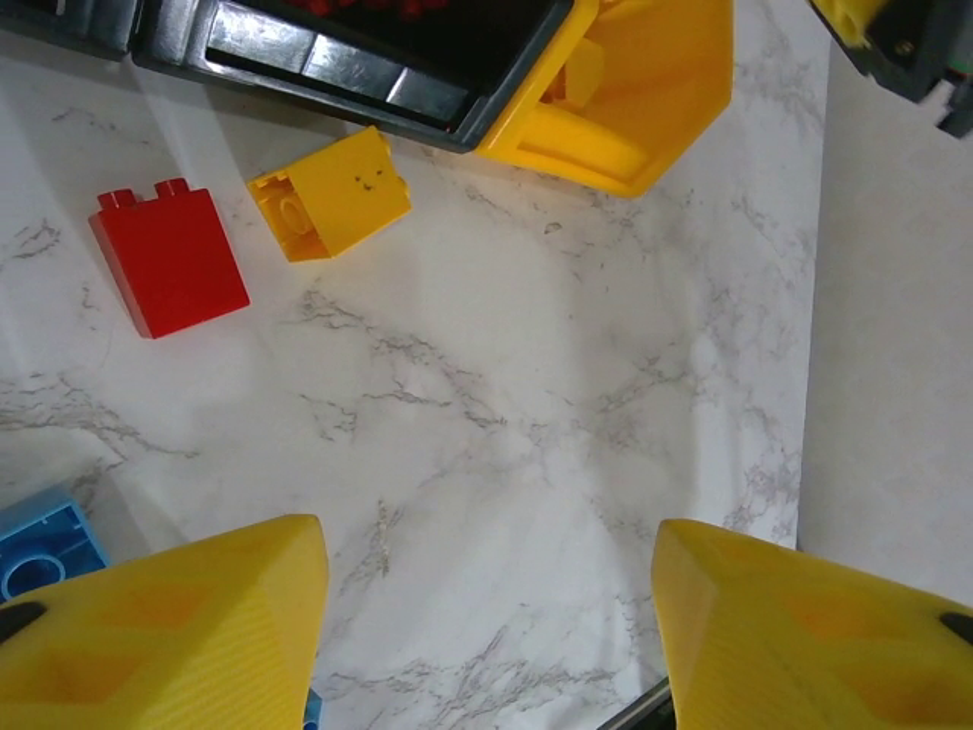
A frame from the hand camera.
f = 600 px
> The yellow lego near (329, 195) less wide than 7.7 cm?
yes
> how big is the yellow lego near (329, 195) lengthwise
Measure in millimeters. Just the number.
49
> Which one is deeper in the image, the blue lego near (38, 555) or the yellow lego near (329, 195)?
yellow lego
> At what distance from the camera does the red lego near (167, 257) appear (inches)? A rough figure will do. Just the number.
7
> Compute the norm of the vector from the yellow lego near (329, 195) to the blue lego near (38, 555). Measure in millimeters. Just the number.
130
